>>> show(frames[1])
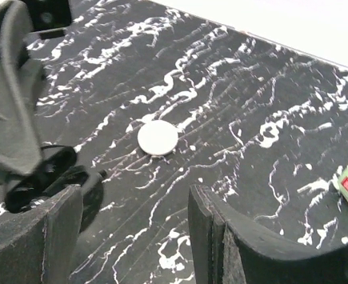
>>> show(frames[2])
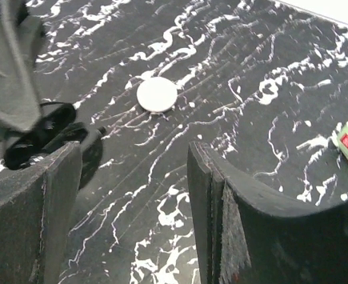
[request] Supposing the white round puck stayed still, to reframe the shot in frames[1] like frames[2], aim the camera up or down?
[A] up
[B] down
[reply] B
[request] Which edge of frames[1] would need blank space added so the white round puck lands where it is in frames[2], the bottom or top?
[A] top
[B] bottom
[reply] B
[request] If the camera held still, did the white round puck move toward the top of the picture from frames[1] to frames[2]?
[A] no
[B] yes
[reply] B
